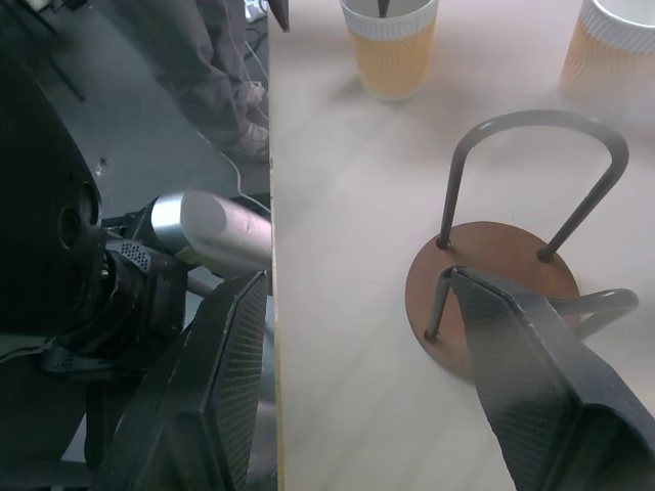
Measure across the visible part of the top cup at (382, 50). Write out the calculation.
Actual size ≈ 5.7 cm
Endpoints: (354, 50), (431, 50)
Size in pixels = 431 - 354 = 77 px
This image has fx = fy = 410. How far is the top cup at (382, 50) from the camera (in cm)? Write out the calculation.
Distance = focal length × actual size / size in pixels = 410 × 5.7 / 77 = 30.4 cm
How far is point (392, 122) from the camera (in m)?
0.323
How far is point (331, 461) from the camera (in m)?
0.235
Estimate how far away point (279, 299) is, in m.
0.280
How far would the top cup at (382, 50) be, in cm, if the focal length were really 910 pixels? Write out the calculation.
Distance = focal length × actual size / size in pixels = 910 × 5.7 / 77 = 67.4 cm
